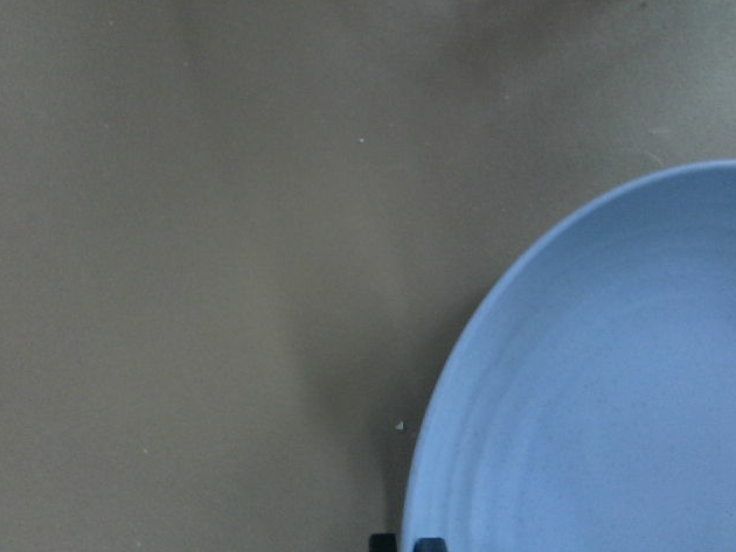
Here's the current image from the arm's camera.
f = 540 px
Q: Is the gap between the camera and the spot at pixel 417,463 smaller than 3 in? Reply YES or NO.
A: NO
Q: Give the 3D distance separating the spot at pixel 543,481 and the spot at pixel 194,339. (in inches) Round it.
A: 5
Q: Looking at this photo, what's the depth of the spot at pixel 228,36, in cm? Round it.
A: 17
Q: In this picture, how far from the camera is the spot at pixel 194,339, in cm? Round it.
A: 16
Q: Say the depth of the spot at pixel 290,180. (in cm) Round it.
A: 17
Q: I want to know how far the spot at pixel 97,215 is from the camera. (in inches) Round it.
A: 6
